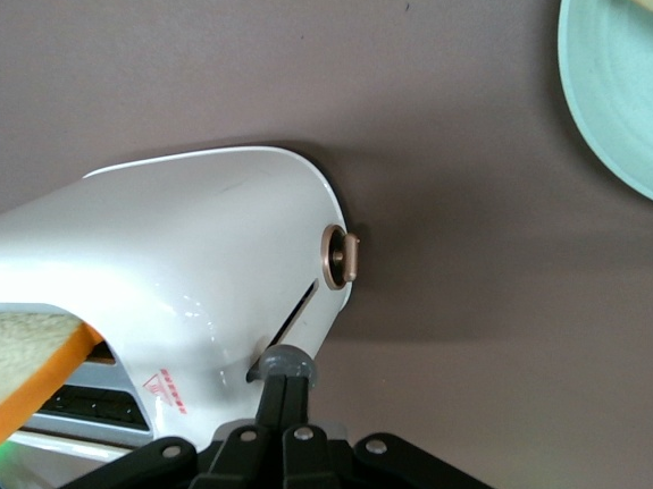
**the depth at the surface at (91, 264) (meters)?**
0.172

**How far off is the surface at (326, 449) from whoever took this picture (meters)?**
0.103

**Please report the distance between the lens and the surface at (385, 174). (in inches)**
10.8

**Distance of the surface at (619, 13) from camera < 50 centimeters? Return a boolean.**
True

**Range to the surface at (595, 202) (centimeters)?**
24.5

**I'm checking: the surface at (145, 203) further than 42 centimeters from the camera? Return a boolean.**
False

